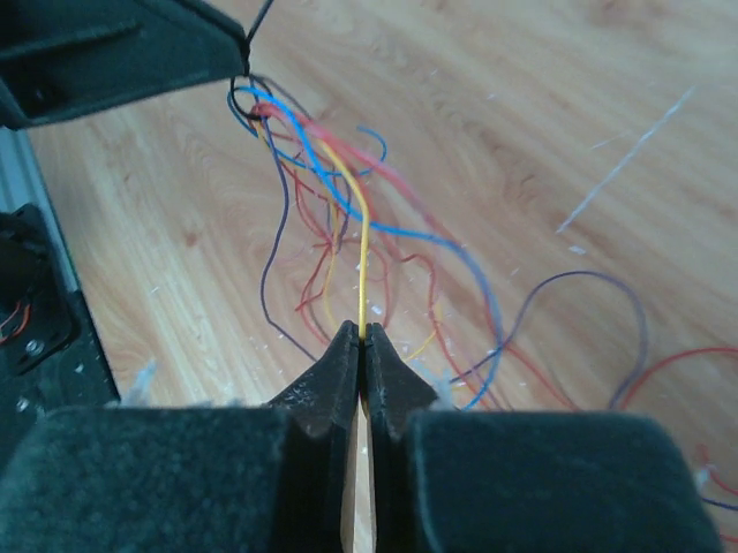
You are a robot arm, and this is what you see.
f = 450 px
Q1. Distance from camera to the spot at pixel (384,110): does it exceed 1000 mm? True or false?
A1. False

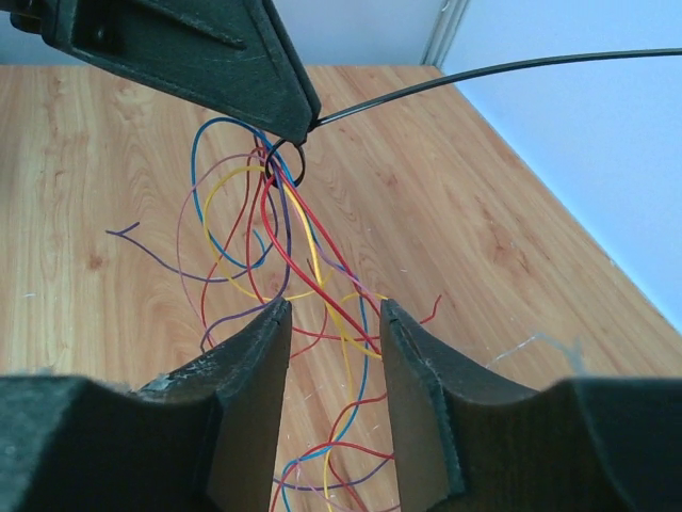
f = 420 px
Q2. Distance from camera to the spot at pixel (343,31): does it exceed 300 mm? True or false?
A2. True

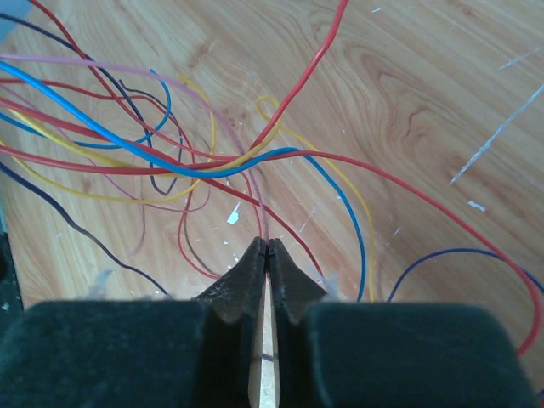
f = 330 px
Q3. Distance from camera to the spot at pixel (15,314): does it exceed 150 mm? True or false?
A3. True

